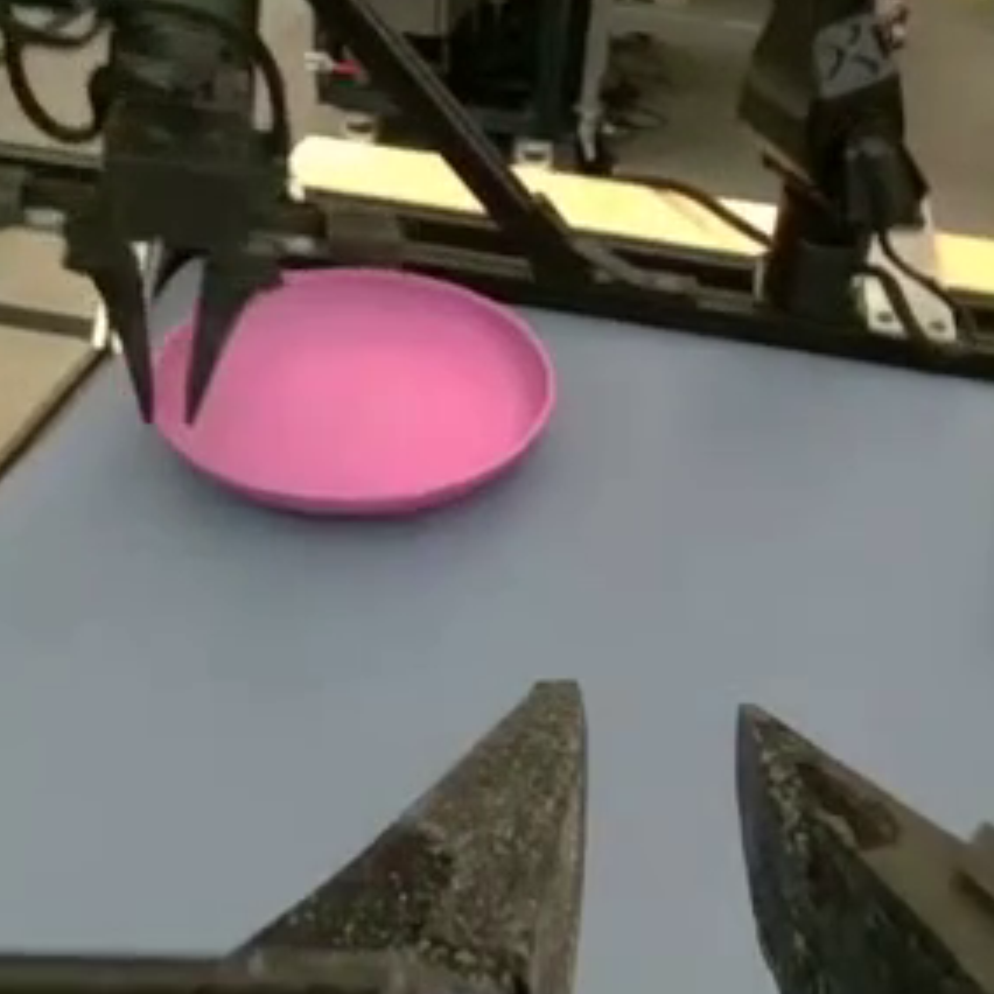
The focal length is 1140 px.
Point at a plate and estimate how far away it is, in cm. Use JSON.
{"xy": [376, 404], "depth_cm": 56.7}
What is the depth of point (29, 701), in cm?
41.6
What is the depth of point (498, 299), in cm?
65.0
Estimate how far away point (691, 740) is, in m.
0.429
